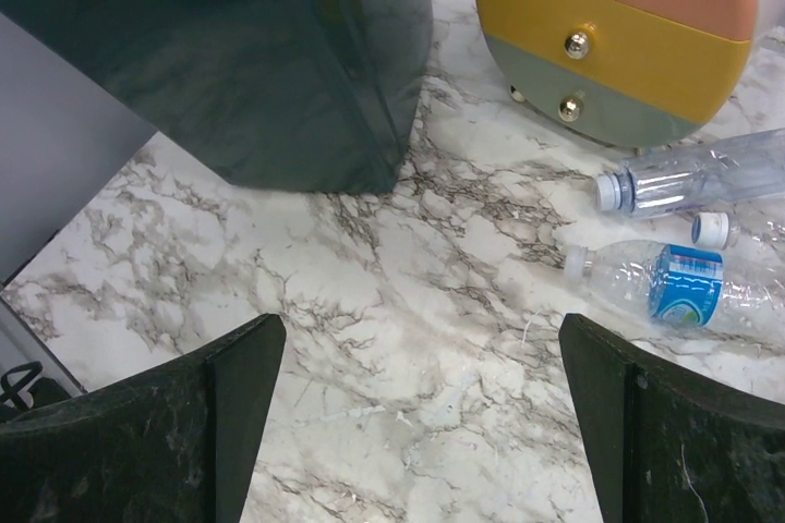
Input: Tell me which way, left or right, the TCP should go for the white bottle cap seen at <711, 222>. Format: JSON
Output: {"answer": "right"}
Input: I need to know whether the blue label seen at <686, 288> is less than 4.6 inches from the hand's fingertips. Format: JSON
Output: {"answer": false}
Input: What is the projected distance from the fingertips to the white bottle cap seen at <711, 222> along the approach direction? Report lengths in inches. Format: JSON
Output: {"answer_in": 7.7}
